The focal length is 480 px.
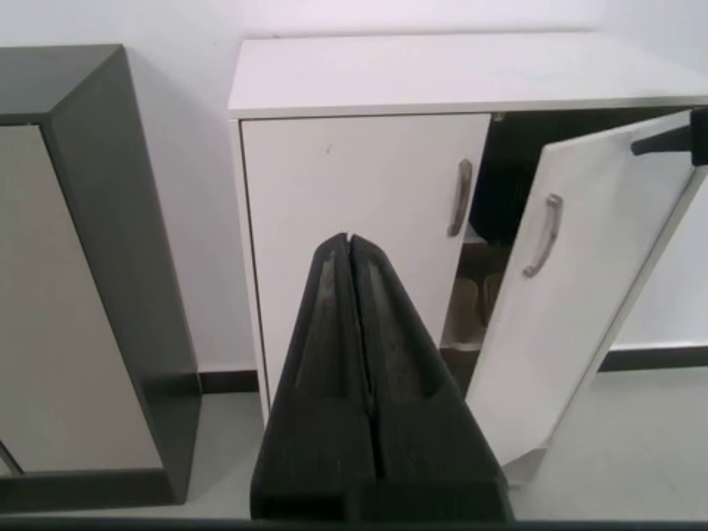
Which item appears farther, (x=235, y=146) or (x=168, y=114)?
(x=168, y=114)

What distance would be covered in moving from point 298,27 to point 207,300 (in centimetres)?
52.2

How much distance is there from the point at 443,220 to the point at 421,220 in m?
0.026

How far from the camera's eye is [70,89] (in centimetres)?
48.6

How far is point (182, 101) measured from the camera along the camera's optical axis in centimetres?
71.1

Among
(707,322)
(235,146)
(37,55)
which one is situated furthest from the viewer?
(707,322)

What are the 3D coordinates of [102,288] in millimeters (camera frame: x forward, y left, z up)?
(562, 300, -27)

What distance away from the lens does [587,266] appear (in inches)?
23.95

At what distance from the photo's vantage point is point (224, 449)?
3.344ft

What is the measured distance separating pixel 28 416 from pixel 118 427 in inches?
5.13

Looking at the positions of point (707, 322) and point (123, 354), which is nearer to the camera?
point (123, 354)

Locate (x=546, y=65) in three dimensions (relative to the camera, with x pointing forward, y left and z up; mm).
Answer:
(591, -218, 229)

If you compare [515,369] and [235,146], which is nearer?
[235,146]

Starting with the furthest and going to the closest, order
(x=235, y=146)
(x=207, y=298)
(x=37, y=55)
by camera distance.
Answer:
1. (x=207, y=298)
2. (x=37, y=55)
3. (x=235, y=146)

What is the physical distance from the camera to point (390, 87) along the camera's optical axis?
0.511m

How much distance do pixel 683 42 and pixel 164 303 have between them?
0.901 m

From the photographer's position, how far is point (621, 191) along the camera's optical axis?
0.548m

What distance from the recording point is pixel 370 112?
47.2 cm

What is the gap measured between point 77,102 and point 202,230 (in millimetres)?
370

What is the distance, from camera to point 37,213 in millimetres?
487

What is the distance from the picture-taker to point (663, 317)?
120.4 centimetres

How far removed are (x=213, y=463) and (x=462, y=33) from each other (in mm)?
906

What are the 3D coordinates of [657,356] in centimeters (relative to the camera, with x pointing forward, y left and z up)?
(127.0, -73.2, -22.1)
